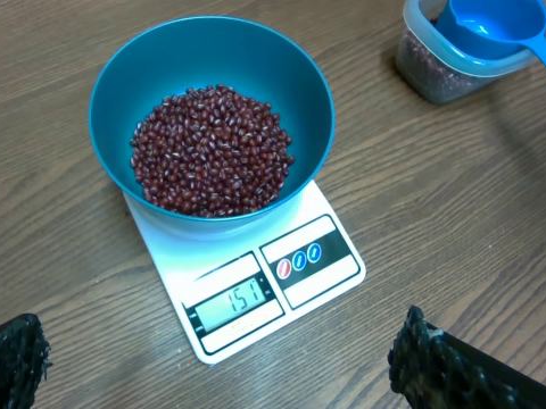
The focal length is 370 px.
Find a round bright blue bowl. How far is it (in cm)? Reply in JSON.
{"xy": [208, 50], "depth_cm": 30.2}
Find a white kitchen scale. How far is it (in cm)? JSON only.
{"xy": [249, 276], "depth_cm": 29.2}
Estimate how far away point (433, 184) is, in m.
0.351
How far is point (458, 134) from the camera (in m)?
0.375
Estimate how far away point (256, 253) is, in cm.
29.7
